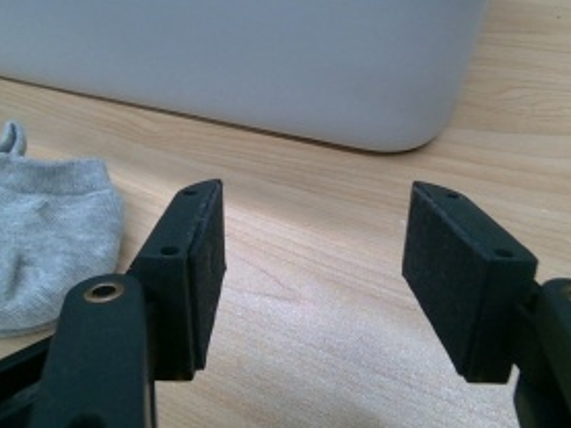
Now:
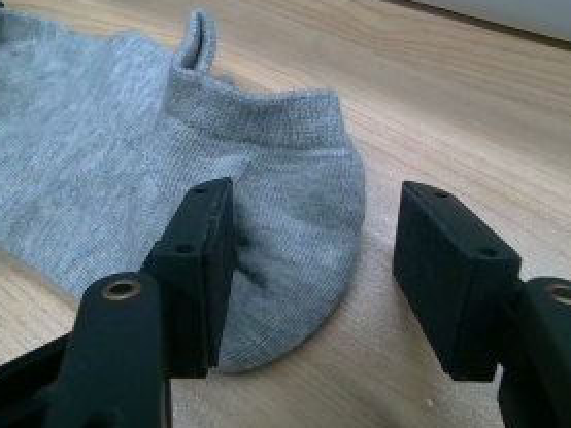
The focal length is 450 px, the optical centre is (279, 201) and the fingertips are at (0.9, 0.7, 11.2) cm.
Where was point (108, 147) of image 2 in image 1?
out of view
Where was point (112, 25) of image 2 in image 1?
out of view
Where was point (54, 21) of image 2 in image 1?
out of view
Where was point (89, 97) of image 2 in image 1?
out of view
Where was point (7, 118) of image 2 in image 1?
out of view
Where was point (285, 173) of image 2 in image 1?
[71, 210]
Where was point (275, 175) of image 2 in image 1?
[64, 211]
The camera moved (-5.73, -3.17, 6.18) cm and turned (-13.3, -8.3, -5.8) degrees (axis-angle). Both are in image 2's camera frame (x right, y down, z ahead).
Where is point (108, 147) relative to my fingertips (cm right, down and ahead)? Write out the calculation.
In image 1: out of view, so can't triangulate
Estimated depth ≈ 12.2 cm
Right of the camera = (x - centre x) × depth / focal length = (108 - 279) × 12.2 / 450 = -4.6 cm
Down from the camera = (y - centre y) × depth / focal length = (147 - 201) × 12.2 / 450 = -1.5 cm
From the fingertips = (right, down, depth) - fingertips = (-4.6, -1.5, 12.2) - (0.9, 0.7, 11.2) = (-5.5, -2.2, 1.0) cm
Between the fingers? no
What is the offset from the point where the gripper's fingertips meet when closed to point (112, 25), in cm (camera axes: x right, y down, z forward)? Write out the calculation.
In image 1: out of view, so can't triangulate
Estimated depth ≈ 17.3 cm
Right of the camera = (x - centre x) × depth / focal length = (112 - 279) × 17.3 / 450 = -6.4 cm
Down from the camera = (y - centre y) × depth / focal length = (25 - 201) × 17.3 / 450 = -6.8 cm
From the fingertips = (right, down, depth) - fingertips = (-6.4, -6.8, 17.3) - (0.9, 0.7, 11.2) = (-7.3, -7.5, 6.1) cm
Between the fingers? no
